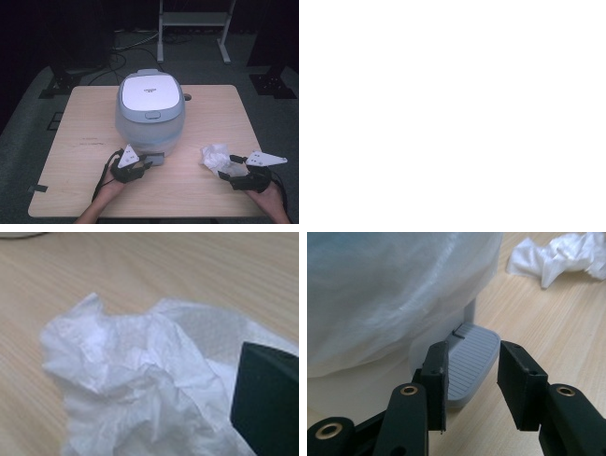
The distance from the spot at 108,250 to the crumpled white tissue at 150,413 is 16 cm.
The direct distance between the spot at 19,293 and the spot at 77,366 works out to 10 cm.
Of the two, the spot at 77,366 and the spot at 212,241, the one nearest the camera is the spot at 77,366.
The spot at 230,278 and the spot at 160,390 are 15 cm apart.
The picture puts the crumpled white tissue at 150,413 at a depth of 13 cm.
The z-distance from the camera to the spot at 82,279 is 24 cm.
